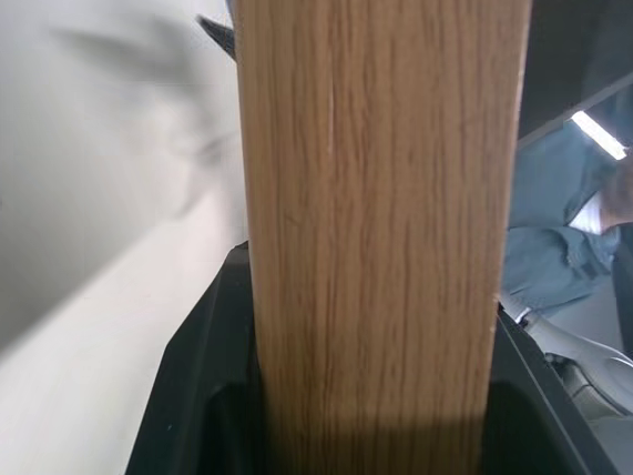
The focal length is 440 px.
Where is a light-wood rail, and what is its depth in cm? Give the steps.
Pixel: (374, 209)
Opposite edges: (249, 208), (508, 208)
Size in the image = 508 - 249 = 259 px
Physical size ≈ 3.1 cm
Depth = focal length × physical size / size in the image = 440 × 3.1 / 259 = 5.3 cm
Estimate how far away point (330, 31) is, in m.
0.049
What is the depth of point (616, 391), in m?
0.320
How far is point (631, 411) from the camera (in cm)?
31.2
